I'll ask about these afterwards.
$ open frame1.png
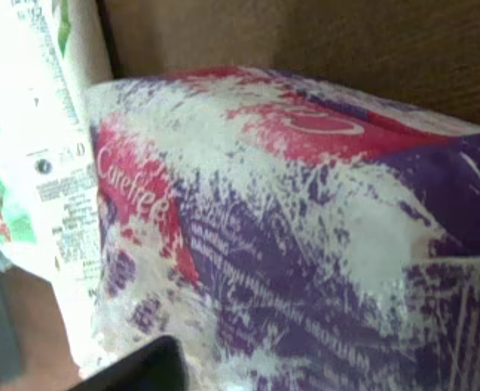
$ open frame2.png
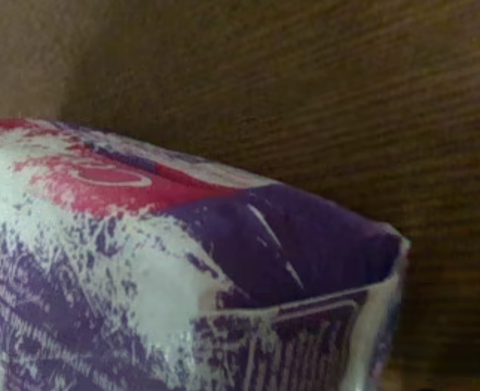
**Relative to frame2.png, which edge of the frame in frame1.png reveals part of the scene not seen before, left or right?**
Left.

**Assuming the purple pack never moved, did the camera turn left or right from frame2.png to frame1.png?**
Left.

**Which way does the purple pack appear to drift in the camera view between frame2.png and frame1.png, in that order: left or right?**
Right.

